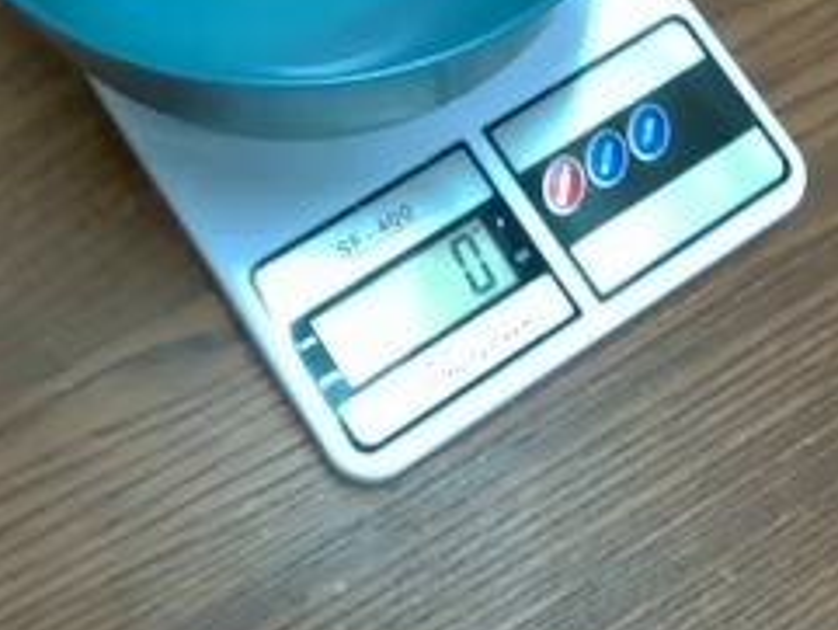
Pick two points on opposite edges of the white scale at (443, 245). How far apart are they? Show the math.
True size ≈ 15.1 cm
Opposite edges: (228, 294), (689, 2)
Apparent size = √((689 − 228)² + (294 − 2)²) = 546 px
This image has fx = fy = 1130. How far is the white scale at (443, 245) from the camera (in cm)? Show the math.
Distance = focal length × true size / apparent size = 1130 × 15.1 / 546 = 31.3 cm
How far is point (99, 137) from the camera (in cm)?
32.0
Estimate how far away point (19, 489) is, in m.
0.286
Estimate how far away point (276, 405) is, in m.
0.295
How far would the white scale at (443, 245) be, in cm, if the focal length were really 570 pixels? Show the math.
Distance = focal length × true size / apparent size = 570 × 15.1 / 546 = 15.8 cm
